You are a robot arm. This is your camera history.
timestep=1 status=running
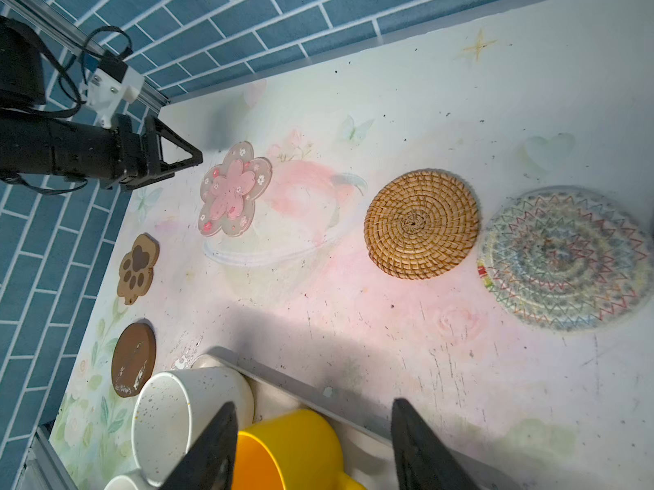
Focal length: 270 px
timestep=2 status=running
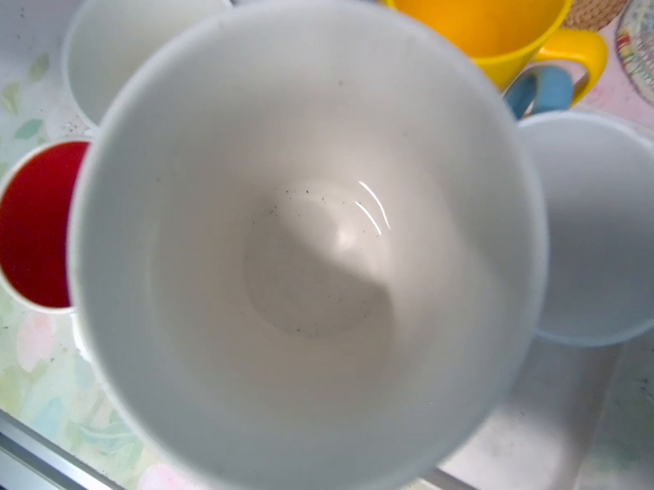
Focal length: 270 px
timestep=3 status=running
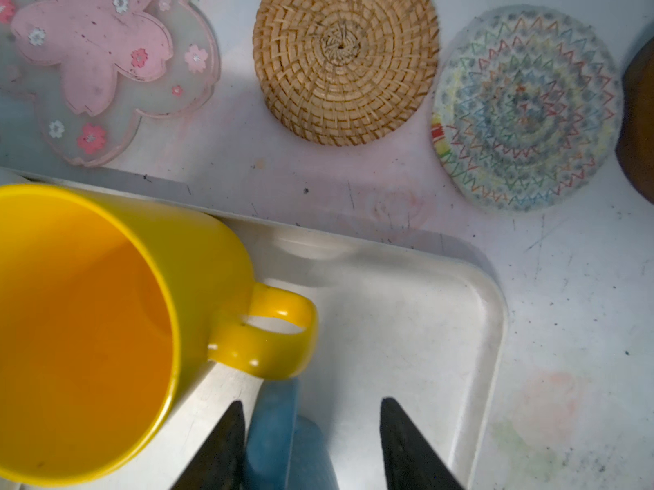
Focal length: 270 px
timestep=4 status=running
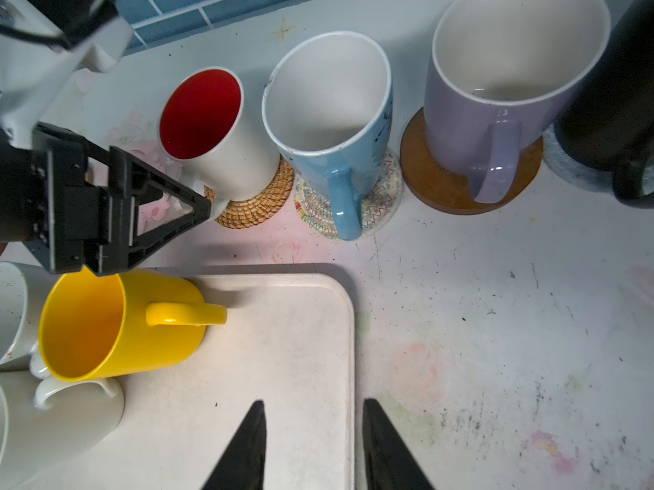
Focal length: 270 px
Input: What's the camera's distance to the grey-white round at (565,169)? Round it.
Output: roughly 23 cm
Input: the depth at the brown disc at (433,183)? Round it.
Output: roughly 25 cm
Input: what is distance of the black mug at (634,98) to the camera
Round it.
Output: roughly 18 cm
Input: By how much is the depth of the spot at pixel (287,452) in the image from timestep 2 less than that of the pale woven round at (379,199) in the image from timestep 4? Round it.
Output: 19 cm
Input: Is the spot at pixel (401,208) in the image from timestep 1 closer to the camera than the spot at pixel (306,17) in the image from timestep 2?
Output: no
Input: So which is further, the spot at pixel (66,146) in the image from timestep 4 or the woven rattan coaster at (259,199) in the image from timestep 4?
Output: the woven rattan coaster at (259,199) in the image from timestep 4
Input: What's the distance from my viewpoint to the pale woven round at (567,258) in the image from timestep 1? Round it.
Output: roughly 23 cm
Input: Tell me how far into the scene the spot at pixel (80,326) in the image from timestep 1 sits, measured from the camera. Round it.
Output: roughly 58 cm
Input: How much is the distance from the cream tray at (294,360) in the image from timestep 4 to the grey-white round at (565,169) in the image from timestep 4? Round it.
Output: roughly 27 cm
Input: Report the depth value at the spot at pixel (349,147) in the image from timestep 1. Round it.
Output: roughly 36 cm
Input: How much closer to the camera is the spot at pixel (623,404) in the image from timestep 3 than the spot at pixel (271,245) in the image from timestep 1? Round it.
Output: 19 cm
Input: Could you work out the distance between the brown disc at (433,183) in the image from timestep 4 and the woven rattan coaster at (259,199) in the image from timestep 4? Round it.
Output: roughly 17 cm
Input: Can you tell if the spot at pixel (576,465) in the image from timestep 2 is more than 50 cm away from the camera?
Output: no
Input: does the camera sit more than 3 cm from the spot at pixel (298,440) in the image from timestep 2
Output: yes
